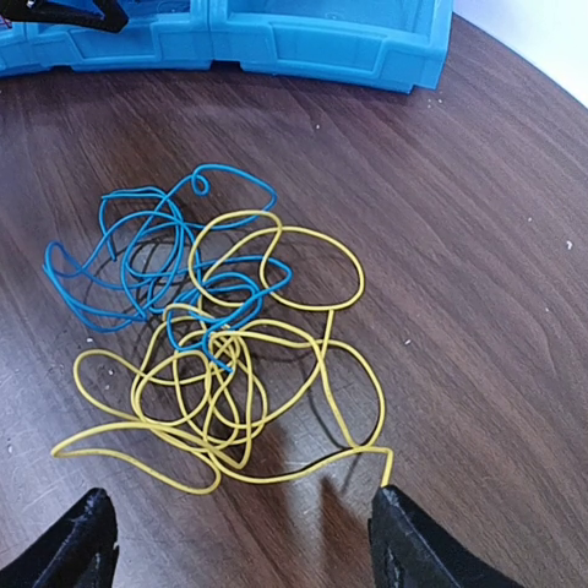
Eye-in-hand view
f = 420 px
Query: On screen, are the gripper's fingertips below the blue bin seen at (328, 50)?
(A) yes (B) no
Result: A
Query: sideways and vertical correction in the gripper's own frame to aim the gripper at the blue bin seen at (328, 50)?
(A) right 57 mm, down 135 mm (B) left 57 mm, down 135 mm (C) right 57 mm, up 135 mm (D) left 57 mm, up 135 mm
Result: C
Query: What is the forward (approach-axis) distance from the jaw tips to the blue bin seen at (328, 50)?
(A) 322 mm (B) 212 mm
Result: B
